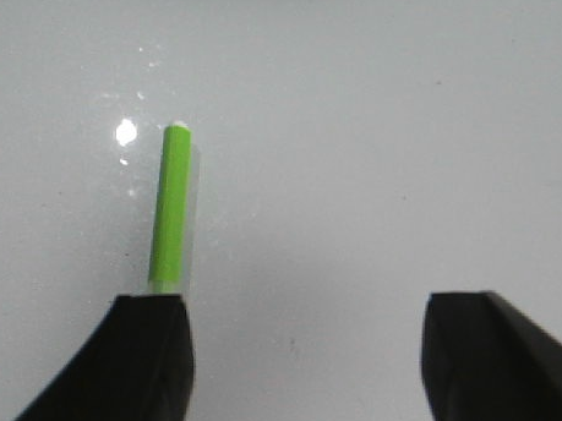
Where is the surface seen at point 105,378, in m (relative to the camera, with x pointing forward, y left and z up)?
(0.089, 0.025, -0.024)

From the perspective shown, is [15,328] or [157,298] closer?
[157,298]

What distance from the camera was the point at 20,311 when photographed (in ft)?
1.083

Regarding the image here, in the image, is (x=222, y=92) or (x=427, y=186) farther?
(x=222, y=92)

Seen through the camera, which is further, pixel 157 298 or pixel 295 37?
pixel 295 37

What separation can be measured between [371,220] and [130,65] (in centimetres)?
18.4

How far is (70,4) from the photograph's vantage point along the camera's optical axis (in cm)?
40.7

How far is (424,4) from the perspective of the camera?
1.325 feet

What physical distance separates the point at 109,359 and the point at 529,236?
29.8 centimetres

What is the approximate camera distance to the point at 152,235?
34.4cm

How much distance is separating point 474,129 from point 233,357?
0.647 ft

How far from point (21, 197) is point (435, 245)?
0.239m

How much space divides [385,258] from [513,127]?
0.119 meters

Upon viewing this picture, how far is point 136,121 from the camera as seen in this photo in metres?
0.372

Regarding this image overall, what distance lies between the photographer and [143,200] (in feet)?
1.158

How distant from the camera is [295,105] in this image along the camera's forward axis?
0.375m

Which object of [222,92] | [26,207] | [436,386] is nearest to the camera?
[436,386]

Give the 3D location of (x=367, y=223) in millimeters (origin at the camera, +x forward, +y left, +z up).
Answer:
(346, -50, -7)

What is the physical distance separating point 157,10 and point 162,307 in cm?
34.0

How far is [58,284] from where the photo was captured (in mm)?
335

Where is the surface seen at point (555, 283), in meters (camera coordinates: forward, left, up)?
(0.331, -0.150, -0.040)

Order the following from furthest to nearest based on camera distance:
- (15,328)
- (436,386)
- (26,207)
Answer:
(26,207)
(15,328)
(436,386)

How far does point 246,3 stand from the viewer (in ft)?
1.332
